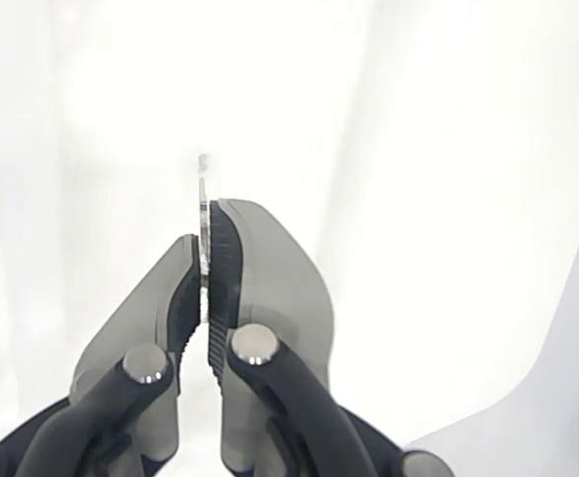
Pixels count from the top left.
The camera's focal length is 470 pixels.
1. What is the depth value of the spot at (x=529, y=288) in cm?
37.7
2. Taking 67cm as the threshold, is the spot at (x=505, y=139) beyond it from the camera?
nope
3. The spot at (x=3, y=162) is less than 9cm from camera, true?
nope
4. am i right that the spot at (x=549, y=59) is further from camera than the spot at (x=196, y=167)
yep
5. Which of the two, the spot at (x=302, y=162) or the spot at (x=379, y=325), is further from the camera?
spot at (x=379, y=325)
